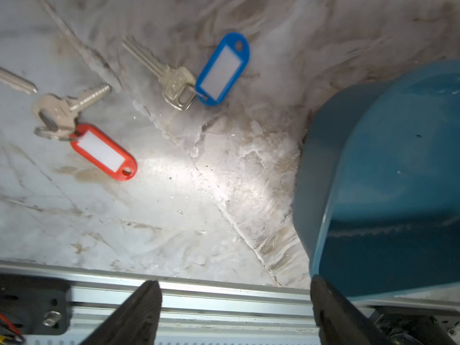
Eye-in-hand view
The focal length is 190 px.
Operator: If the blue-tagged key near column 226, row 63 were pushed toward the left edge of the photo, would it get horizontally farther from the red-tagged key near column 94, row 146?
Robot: no
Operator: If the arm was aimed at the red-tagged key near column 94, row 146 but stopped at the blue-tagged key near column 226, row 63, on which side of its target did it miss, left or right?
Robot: right
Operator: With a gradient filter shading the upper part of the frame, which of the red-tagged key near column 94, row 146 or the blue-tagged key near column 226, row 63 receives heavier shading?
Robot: the blue-tagged key
